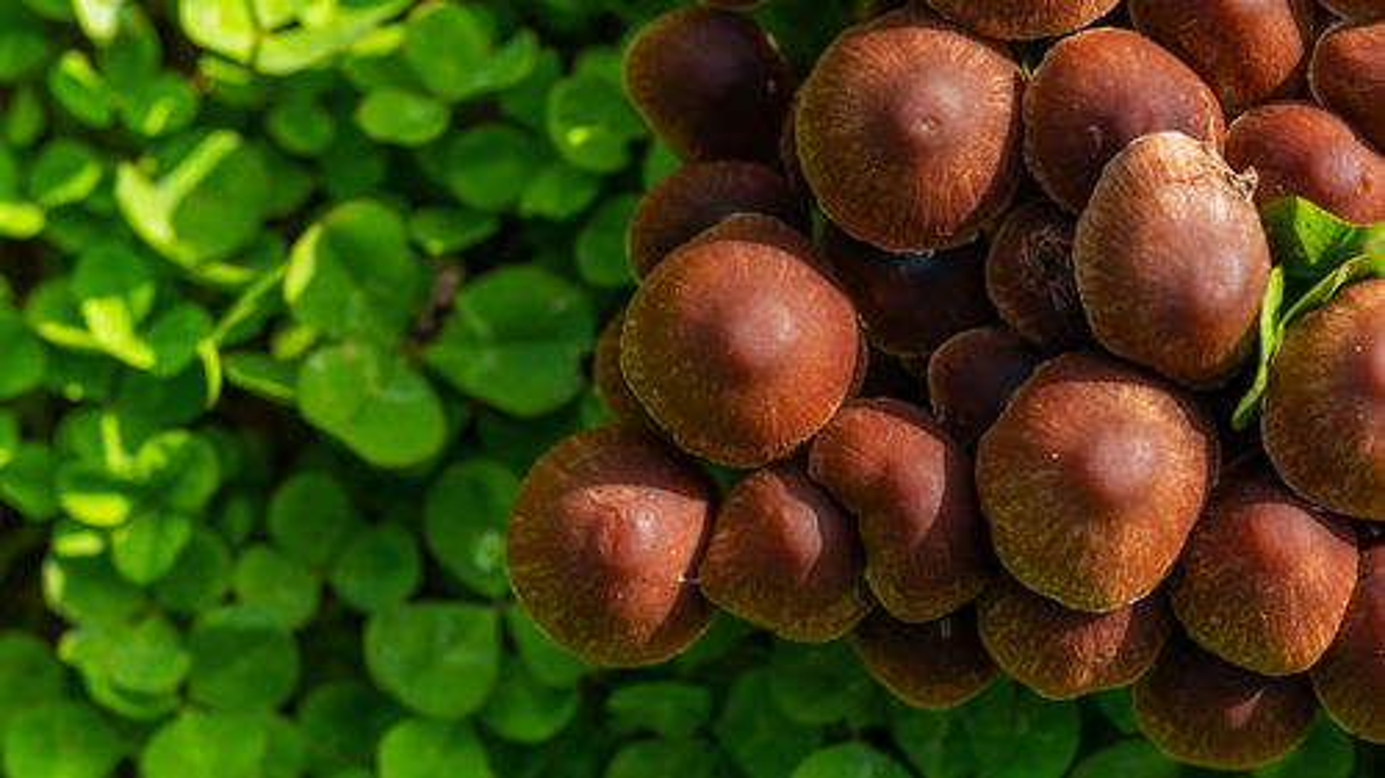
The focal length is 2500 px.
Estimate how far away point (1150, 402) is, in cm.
26.5
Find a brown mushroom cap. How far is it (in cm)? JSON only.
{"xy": [1095, 480], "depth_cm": 26.1}
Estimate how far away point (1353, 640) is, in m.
0.270
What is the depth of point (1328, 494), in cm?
26.4
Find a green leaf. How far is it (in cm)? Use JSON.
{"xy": [516, 341], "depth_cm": 35.1}
